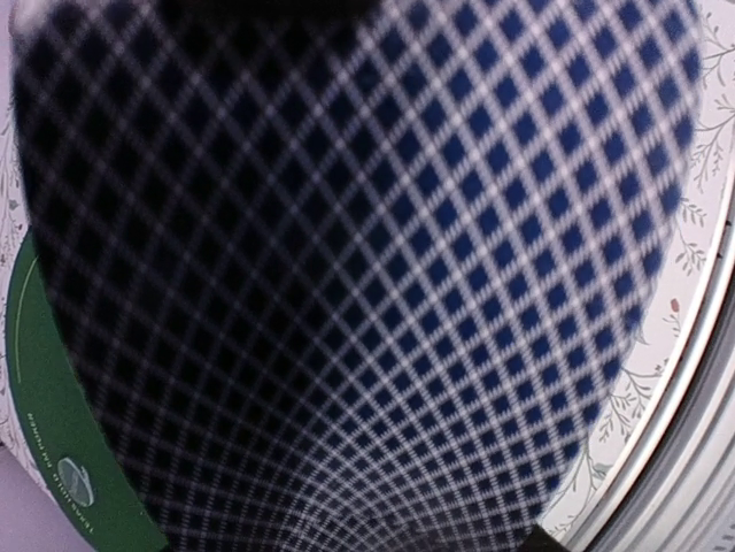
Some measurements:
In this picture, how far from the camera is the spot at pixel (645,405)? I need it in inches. 7.3 inches or so.
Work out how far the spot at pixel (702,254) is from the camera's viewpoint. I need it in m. 0.174 meters, roughly.
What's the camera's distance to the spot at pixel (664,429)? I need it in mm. About 197 millimeters from the camera.
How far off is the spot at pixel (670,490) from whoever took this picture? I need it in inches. It's 7.1 inches away.
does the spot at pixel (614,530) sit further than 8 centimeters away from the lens yes
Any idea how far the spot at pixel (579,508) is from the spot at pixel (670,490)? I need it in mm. I'd say 70 millimeters.
